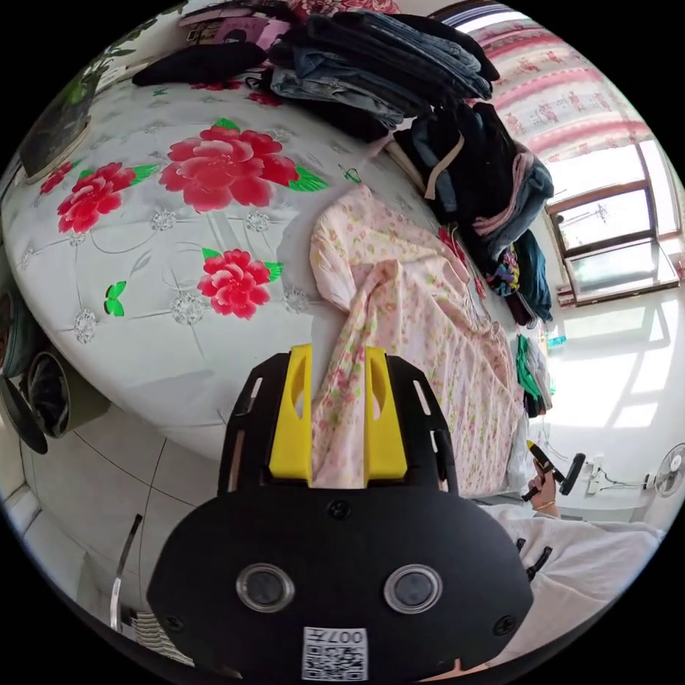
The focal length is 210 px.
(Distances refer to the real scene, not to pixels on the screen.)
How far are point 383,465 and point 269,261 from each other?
0.731 feet

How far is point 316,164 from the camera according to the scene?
26.9cm

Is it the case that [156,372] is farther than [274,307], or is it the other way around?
[274,307]

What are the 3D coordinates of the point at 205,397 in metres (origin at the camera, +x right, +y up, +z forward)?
(-0.123, -0.049, 0.159)

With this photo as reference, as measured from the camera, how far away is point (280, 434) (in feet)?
0.231

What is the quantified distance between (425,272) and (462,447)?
1.192 ft

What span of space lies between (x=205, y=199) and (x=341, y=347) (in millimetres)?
240

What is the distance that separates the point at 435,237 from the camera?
0.403 meters

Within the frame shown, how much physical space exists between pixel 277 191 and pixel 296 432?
288 millimetres

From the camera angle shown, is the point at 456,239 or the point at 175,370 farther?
the point at 456,239

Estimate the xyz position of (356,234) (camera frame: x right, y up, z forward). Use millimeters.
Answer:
(20, 160, 288)

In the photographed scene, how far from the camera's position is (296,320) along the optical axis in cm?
22.2

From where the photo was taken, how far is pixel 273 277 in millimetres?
215

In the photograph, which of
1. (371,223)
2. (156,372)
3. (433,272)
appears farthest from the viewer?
(433,272)

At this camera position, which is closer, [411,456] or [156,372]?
[411,456]

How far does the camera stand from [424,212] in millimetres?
422

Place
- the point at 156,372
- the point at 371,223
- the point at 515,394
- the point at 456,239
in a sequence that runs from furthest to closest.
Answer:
the point at 515,394 > the point at 456,239 > the point at 371,223 > the point at 156,372

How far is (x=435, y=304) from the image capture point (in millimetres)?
336

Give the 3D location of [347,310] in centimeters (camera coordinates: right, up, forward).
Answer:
(0.6, 3.8, 24.4)

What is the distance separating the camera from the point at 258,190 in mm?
215

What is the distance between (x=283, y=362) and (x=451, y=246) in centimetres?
54.4

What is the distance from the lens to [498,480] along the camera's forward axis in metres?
0.483
